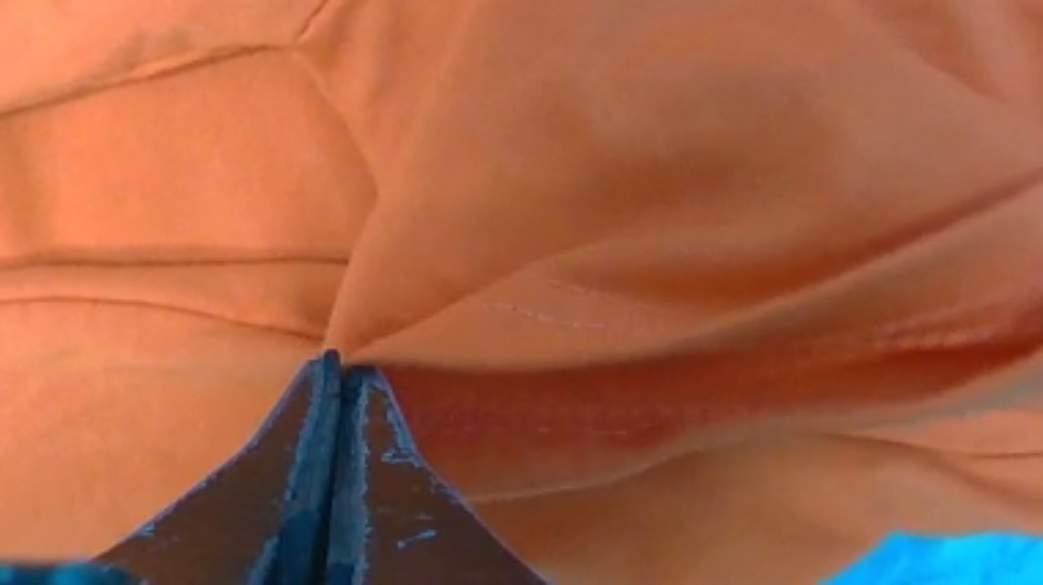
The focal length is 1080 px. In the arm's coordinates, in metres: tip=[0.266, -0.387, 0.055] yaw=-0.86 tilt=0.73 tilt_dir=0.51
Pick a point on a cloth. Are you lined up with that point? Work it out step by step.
Cloth: at (690, 28)
Spot straight below the gripper: (324, 334)
Error right in the picture ≈ 0.056 m
Error up in the picture ≈ 0.051 m
Picture right, in the arm's axes = (cos(yaw), sin(yaw)) = (cos(-0.86), sin(-0.86)) = (0.652, -0.758)
Picture up, in the arm's axes = (-sin(yaw), cos(yaw)) = (0.758, 0.652)
Move = error right × picture right + error up × picture up = 0.056 × (0.652, -0.758) + 0.051 × (0.758, 0.652) = (0.075, -0.009) m
Target = tip + move = (0.266, -0.387) + (0.075, -0.009) = (0.341, -0.396) m
Distance to move = √(0.075² + (-0.009)²) = 0.076 m
Lined up (within 0.02 m)? 0.076 ≥ 0.02, so no
